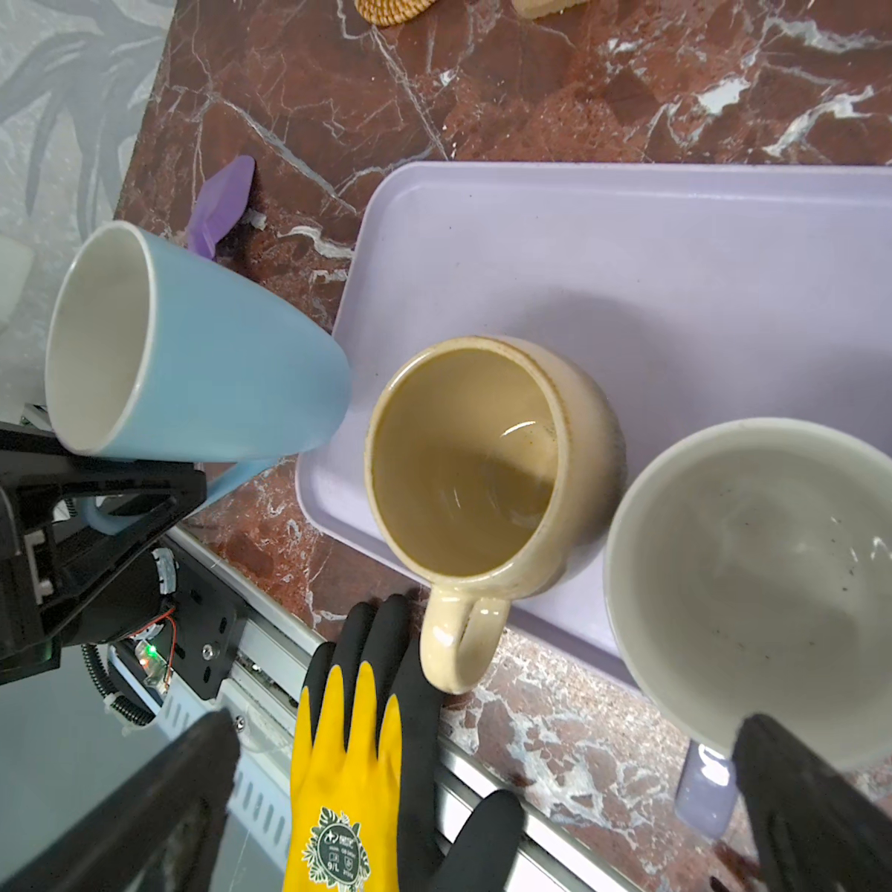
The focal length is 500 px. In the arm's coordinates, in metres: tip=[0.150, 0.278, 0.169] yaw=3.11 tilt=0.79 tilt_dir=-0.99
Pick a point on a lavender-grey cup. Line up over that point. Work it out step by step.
Lavender-grey cup: at (789, 586)
Going straight down, the gripper lands at: (645, 614)
Gap right in the picture ≈ 0.058 m
Gap up in the picture ≈ 0.015 m
Picture right, in the arm's axes = (cos(yaw), sin(yaw)) = (cos(3.11), sin(3.11)) = (-1.000, 0.032)
Picture up, in the arm's axes = (-sin(yaw), cos(yaw)) = (-0.032, -1.000)
Move = gap right × picture right + gap up × picture up = 0.058 × (-1.000, 0.032) + 0.015 × (-0.032, -1.000) = (-0.058, -0.013) m
New position = tip + move = (0.150, 0.278) + (-0.058, -0.013) = (0.092, 0.265) m
Length of the move = √((-0.058)² + (-0.013)²) = 0.059 m
Lined up to begin with (within 0.02 m)? 0.059 ≥ 0.02, so no
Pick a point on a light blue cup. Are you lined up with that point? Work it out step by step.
Light blue cup: at (215, 363)
Going straight down, the gripper lands at: (645, 614)
Gap right in the picture ≈ -0.125 m
Gap up in the picture ≈ 0.094 m
Picture right, in the arm's axes = (cos(yaw), sin(yaw)) = (cos(3.11), sin(3.11)) = (-1.000, 0.032)
Picture up, in the arm's axes = (-sin(yaw), cos(yaw)) = (-0.032, -1.000)
Move = gap right × picture right + gap up × picture up = -0.125 × (-1.000, 0.032) + 0.094 × (-0.032, -1.000) = (0.122, -0.098) m
New position = tip + move = (0.150, 0.278) + (0.122, -0.098) = (0.272, 0.180) m
Length of the move = √(0.122² + (-0.098)²) = 0.156 m
Lined up (within 0.02 m)? 0.156 ≥ 0.02, so no
